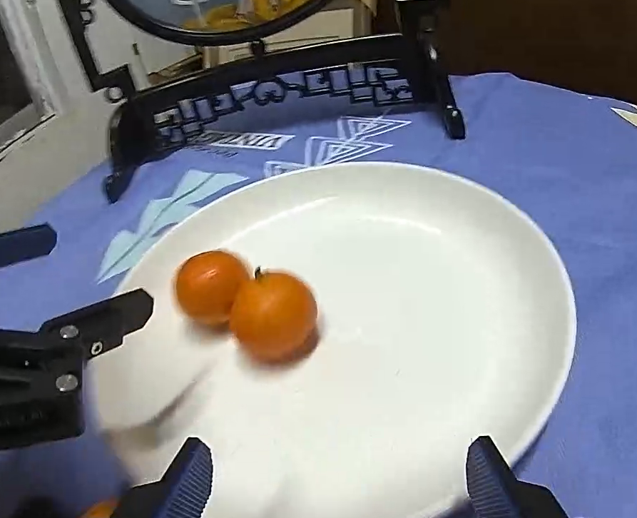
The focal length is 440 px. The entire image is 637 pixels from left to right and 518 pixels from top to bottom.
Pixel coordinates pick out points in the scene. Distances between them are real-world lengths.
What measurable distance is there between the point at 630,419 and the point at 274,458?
170 millimetres

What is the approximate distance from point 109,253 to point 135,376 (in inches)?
7.23

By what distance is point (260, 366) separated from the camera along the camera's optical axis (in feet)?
0.740

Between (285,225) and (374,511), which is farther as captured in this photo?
(285,225)

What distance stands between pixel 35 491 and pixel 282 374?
16.8cm

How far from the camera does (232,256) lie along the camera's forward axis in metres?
0.243

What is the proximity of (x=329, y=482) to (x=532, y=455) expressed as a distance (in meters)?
0.091

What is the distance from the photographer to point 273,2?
1.301ft

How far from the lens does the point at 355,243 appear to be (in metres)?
0.286

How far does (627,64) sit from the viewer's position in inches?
29.95

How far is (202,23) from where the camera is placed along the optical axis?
411 millimetres

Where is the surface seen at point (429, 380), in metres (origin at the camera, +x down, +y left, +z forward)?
(0.057, -0.053, 0.197)

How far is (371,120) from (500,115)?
0.141 metres

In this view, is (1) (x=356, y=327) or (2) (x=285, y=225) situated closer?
(1) (x=356, y=327)

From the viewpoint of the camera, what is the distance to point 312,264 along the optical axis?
0.280 metres

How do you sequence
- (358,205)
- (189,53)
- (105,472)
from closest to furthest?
(105,472) < (358,205) < (189,53)

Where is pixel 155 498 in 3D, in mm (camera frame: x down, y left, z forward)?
(50, 36, 80)

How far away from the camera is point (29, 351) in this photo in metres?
0.116

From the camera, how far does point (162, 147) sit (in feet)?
1.663

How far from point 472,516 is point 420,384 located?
0.068 meters

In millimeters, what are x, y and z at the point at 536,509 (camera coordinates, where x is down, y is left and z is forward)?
(51, -46, 73)

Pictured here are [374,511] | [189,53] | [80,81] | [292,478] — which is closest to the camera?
[374,511]

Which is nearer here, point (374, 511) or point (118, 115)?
point (374, 511)
